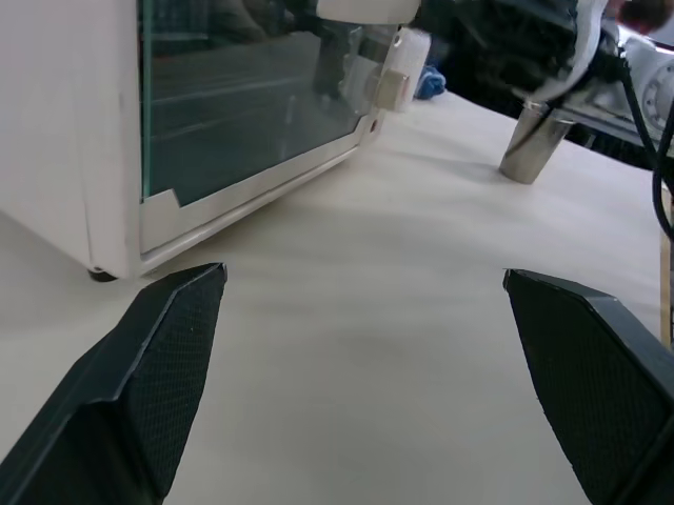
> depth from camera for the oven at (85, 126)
Estimated at 6.5 in.
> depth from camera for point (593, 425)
Estimated at 2.7 in.
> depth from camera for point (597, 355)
Estimated at 2.7 in.
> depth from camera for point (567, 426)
Estimated at 3.0 in.
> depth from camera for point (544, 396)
Estimated at 3.2 in.
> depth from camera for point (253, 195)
Estimated at 10.9 in.
